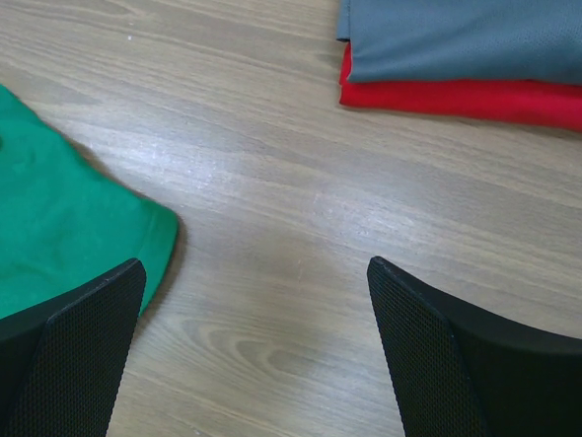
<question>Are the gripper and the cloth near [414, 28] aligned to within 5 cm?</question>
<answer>No</answer>
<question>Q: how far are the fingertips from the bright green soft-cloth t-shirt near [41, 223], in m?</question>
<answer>0.204 m</answer>
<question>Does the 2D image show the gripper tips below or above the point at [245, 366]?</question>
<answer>Above</answer>
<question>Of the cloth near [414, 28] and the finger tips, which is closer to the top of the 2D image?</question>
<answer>The cloth near [414, 28]</answer>
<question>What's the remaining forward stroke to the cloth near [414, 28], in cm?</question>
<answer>14.0 cm</answer>
